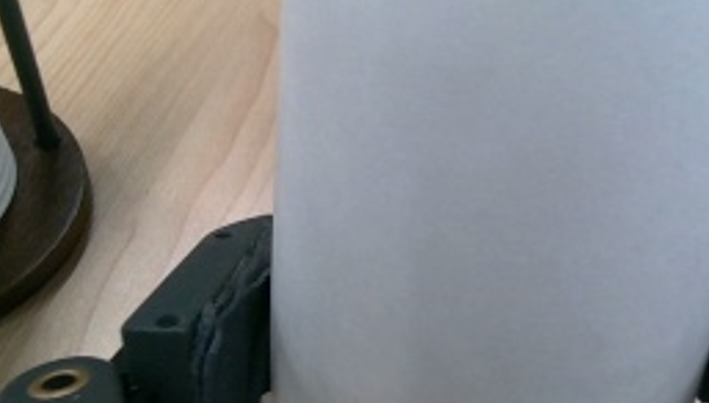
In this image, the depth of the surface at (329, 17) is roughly 6.3 cm.
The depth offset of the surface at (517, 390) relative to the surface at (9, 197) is -14.1 cm.
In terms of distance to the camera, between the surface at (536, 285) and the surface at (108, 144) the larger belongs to the surface at (108, 144).
